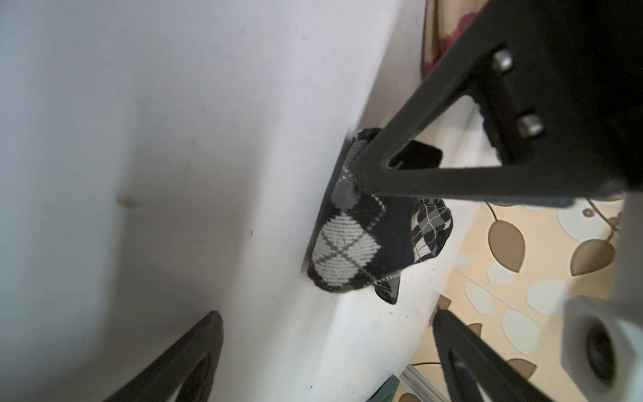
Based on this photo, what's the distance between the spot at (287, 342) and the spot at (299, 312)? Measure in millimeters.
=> 22 mm.
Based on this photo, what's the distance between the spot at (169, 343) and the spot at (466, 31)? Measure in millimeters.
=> 155 mm.
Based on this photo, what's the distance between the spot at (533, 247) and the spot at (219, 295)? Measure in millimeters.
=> 663 mm.
